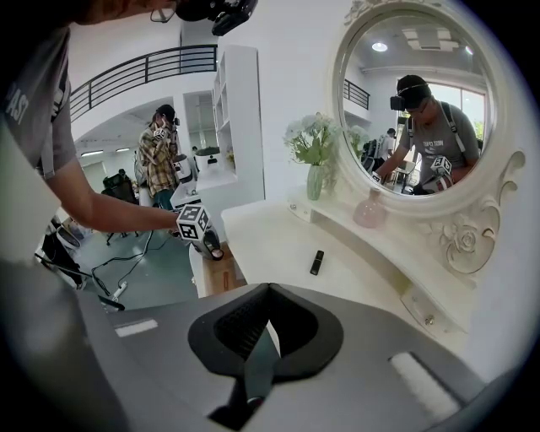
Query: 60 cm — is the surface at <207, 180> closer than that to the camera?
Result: no
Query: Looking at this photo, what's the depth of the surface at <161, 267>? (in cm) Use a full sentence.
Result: The surface at <161, 267> has a depth from the camera of 116.5 cm.
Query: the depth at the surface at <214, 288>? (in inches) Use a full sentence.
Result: The camera sees the surface at <214, 288> at a depth of 16.1 in.
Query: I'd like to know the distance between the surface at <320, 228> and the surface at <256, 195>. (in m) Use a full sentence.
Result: The surface at <256, 195> lies at a distance from the surface at <320, 228> of about 0.894 m.
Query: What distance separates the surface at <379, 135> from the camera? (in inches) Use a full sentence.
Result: The camera sees the surface at <379, 135> at a depth of 11.3 in.
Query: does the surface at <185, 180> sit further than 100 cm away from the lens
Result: yes
